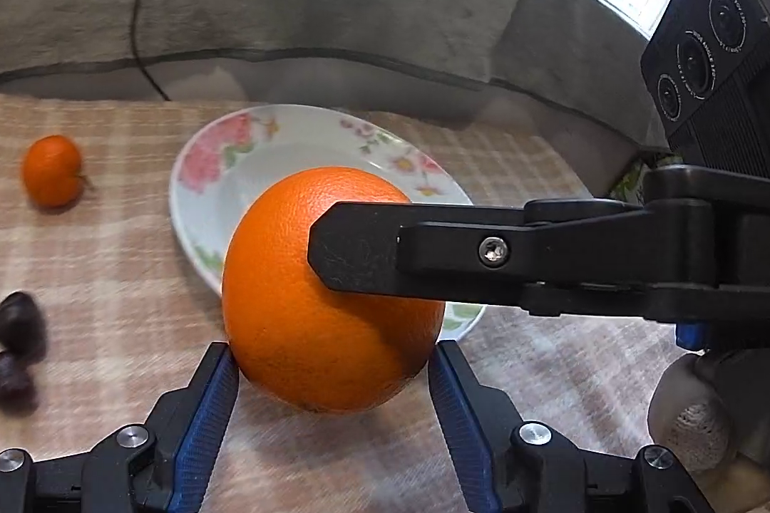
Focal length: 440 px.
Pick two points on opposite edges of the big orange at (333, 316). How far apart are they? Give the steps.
True span ≈ 6.4 cm
Endpoints: (288, 177), (364, 408)
Apparent span = √((364 - 288)² + (408 - 177)²) = 243 px
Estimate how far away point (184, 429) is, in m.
0.079
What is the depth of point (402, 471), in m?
0.170
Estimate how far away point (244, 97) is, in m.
0.355
